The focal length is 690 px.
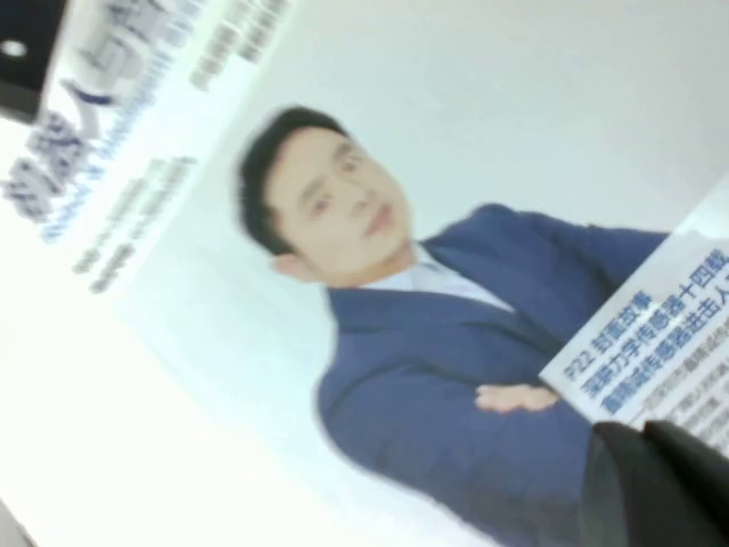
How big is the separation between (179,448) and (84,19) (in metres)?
0.157

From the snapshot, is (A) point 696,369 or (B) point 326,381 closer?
(A) point 696,369

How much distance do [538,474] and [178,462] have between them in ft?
0.431

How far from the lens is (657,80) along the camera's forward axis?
0.170 meters

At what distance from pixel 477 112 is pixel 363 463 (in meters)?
0.110

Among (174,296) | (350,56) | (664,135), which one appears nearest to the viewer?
(664,135)

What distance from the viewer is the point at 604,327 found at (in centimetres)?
18.2

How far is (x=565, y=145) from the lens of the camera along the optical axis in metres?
0.181

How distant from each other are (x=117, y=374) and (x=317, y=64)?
0.136 m

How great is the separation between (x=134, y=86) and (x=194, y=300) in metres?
0.078

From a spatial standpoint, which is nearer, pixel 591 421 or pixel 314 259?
pixel 591 421

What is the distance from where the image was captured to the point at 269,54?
0.719 feet

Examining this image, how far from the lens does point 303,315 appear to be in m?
0.221

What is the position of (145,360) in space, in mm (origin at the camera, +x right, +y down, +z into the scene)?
(-79, 26, 254)

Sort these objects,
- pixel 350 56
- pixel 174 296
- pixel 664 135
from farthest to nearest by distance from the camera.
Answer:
1. pixel 174 296
2. pixel 350 56
3. pixel 664 135

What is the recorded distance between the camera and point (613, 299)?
0.591ft

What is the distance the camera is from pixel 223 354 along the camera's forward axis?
23.6 cm

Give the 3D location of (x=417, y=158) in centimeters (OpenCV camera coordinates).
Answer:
(1.6, -3.8, 20.1)

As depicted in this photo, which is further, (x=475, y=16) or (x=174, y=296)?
(x=174, y=296)

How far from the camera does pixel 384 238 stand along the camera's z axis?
0.207 m

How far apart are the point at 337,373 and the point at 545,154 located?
90mm

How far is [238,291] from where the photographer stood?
0.232 m

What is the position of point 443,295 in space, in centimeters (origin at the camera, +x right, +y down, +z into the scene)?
(2.4, 0.2, 20.1)
